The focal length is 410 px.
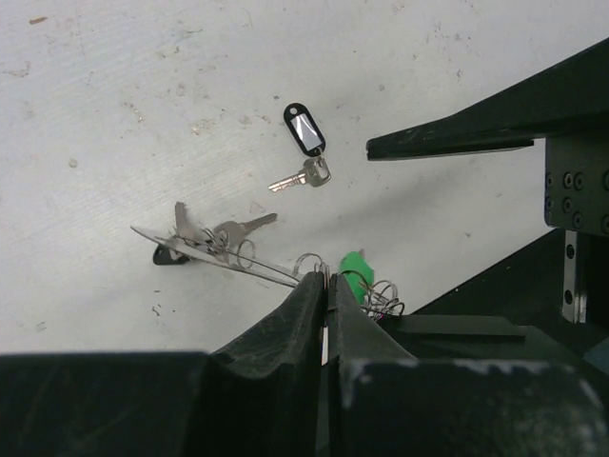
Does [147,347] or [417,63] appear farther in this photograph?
[417,63]

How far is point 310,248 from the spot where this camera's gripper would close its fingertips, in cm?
20.5

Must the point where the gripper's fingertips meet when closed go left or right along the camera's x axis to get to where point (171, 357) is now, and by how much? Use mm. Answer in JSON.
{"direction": "left", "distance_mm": 19}

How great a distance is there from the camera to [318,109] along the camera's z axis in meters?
0.356

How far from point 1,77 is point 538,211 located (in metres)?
0.466

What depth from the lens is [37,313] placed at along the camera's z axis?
32.9 cm

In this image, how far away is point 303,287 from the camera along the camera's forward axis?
0.125 metres

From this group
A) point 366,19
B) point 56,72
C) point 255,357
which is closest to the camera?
point 255,357

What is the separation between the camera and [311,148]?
0.352m

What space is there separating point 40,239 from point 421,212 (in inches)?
12.17

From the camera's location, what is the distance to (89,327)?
333 mm

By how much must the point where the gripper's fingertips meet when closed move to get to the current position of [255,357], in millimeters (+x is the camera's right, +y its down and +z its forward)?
(-17, 4, -74)

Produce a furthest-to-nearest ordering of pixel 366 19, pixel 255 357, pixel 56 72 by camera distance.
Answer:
pixel 366 19
pixel 56 72
pixel 255 357

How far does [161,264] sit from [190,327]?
5.6cm

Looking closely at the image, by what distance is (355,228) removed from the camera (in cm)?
35.9

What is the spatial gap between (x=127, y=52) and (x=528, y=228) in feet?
1.263

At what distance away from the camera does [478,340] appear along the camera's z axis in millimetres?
154

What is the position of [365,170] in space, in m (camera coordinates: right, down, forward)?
(0.055, -0.051, 0.360)

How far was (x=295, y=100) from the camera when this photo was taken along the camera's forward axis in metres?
0.353

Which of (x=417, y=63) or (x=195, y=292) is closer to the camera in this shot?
(x=195, y=292)

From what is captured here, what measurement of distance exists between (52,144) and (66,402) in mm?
353

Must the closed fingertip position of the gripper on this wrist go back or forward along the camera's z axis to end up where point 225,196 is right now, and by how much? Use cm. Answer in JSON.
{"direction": "forward", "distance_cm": 19.7}

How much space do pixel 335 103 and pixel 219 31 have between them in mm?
111

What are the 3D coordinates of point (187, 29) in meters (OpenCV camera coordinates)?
(-0.093, -0.161, 0.343)

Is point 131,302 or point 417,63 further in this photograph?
point 417,63

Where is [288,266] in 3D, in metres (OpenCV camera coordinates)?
(-0.012, 0.032, 0.352)

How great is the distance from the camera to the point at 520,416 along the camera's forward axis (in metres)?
0.029
